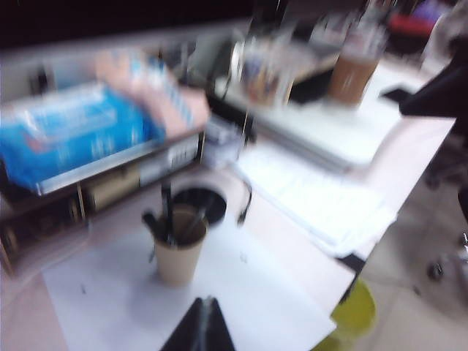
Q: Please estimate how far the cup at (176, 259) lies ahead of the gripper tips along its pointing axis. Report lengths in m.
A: 0.265m.
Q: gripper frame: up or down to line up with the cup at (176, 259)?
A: Down.
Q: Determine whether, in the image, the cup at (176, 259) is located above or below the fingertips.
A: Above.
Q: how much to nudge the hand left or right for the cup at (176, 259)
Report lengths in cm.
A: 7.7cm left.
